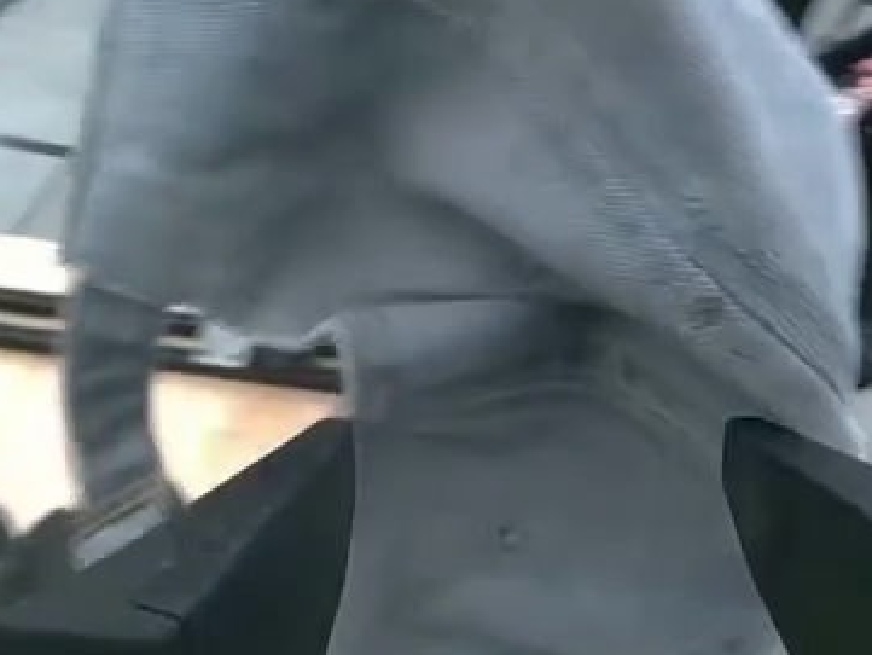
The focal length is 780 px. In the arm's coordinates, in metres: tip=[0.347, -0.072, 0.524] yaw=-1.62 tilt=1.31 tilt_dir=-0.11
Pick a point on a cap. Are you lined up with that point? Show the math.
Cap: at (501, 274)
Going straight down, the gripper lands at: (454, 623)
Error right in the image ~ -0.006 m (measured parallel to the ground, though from here the point appears right of the landing spot)
Error up in the image ~ 0.024 m
Image right, in the arm's axes = (cos(yaw), sin(yaw)) = (cos(-1.62), sin(-1.62)) = (-0.049, -0.999)
Image up, in the arm's axes = (-sin(yaw), cos(yaw)) = (0.999, -0.049)
Move = error right * image right + error up * image up = -0.006 * (-0.049, -0.999) + 0.024 * (0.999, -0.049) = (0.024, 0.005) m
Target = tip + move = (0.347, -0.072) + (0.024, 0.005) = (0.371, -0.067) m
Length of the move = sqrt(0.024**2 + 0.005**2) = 0.025 m
Lined up (within 0.02 m)? 0.025 >= 0.02, so no
